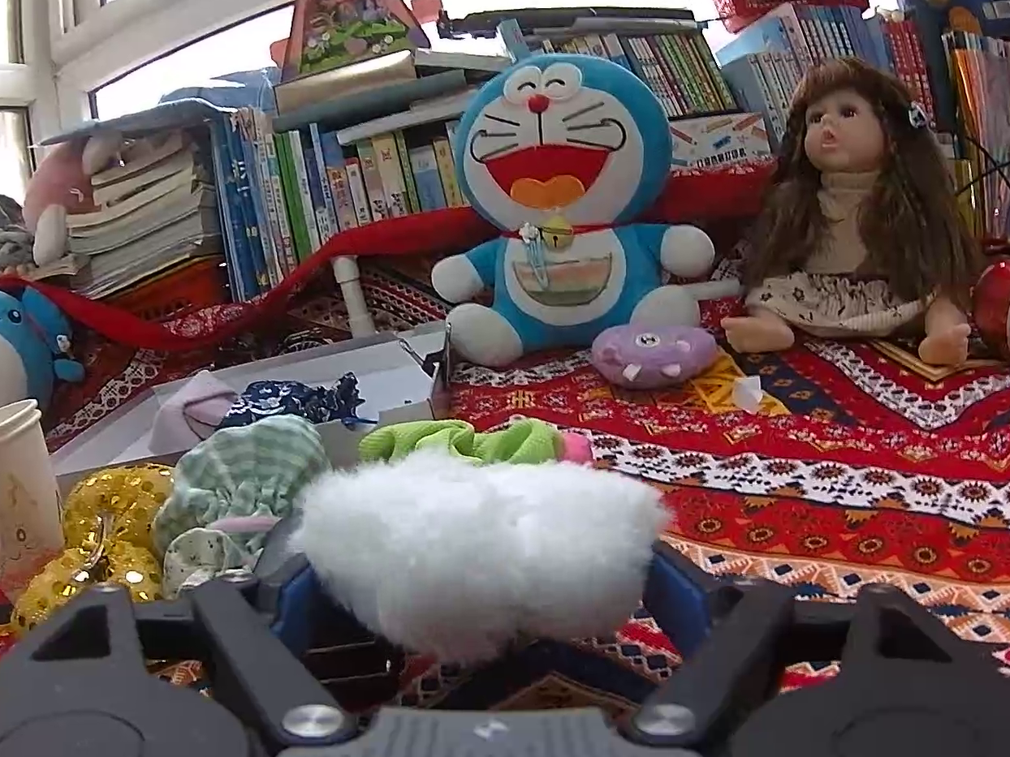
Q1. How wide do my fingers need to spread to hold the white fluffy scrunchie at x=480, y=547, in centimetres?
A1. 4

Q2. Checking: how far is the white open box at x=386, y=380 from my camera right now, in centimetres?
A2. 50

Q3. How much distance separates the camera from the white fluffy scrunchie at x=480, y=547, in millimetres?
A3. 112

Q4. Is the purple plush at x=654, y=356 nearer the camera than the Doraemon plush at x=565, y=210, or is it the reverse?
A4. purple plush

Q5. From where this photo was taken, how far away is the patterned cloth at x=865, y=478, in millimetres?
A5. 221

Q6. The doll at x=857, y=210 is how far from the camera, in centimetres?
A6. 37

